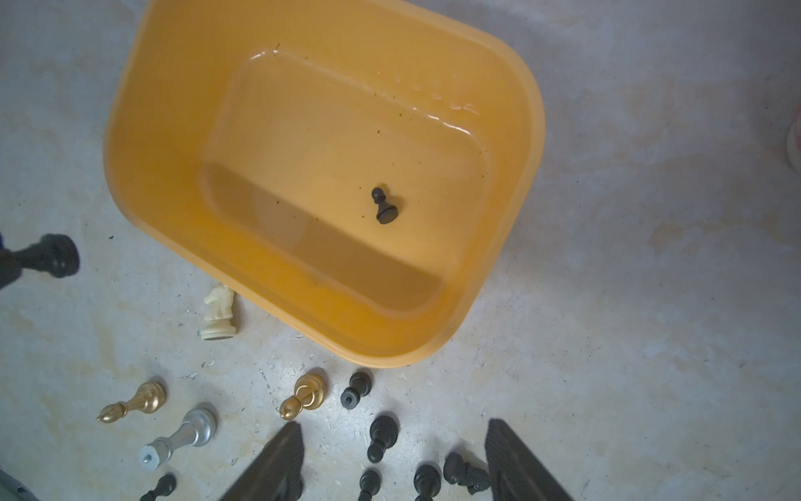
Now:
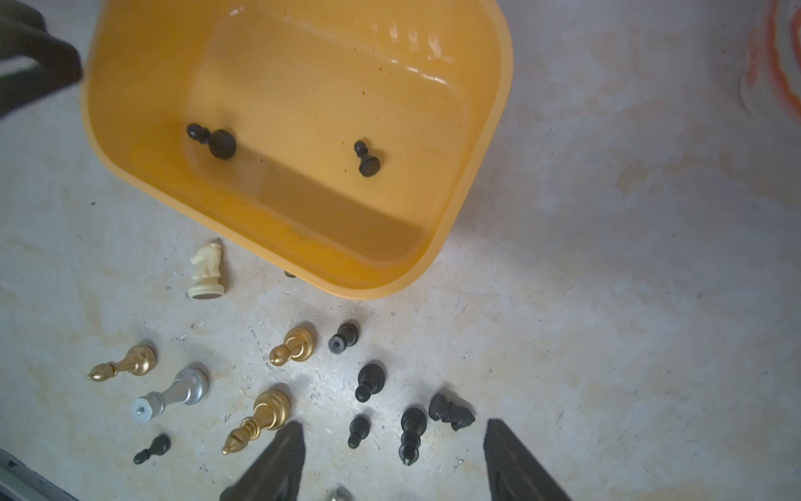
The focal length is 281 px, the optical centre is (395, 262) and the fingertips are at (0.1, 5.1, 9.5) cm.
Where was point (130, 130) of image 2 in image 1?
[151, 176]
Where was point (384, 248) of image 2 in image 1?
[401, 297]
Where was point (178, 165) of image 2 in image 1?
[193, 207]
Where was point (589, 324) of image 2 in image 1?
[617, 388]
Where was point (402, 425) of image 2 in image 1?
[415, 485]
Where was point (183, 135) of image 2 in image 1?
[201, 176]
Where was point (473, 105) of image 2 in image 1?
[496, 155]
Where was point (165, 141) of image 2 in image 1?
[182, 184]
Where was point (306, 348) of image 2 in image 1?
[317, 396]
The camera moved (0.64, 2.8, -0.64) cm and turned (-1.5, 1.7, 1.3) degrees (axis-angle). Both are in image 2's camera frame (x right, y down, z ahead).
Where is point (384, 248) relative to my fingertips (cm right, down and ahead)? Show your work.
In image 1: (401, 297)
Lens distortion: small, but non-square pixels can throw off triangulation
Depth by eye ~ 21.1 cm
Right of the camera = (x - centre x) * depth / focal length = (384 - 395) * 21.1 / 281 = -0.8 cm
Down from the camera = (y - centre y) * depth / focal length = (248 - 262) * 21.1 / 281 = -1.1 cm
Offset = (right, down, depth) - fingertips = (-0.8, -1.1, 21.1) - (0.1, 5.1, 9.5) = (-0.9, -6.2, 11.6) cm
If I closed now, would that point be between the fingertips? no
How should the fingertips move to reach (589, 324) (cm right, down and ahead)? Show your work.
In image 1: (617, 388)
Lens distortion: small, but non-square pixels can throw off triangulation
Depth by eye ~ 19.2 cm
Right of the camera ~ 13.2 cm
Down from the camera ~ 4.0 cm
Offset = (right, down, depth) - fingertips = (13.2, 4.0, 19.2) - (0.1, 5.1, 9.5) = (13.1, -1.1, 9.7) cm
If I closed now, would that point be between the fingertips? no
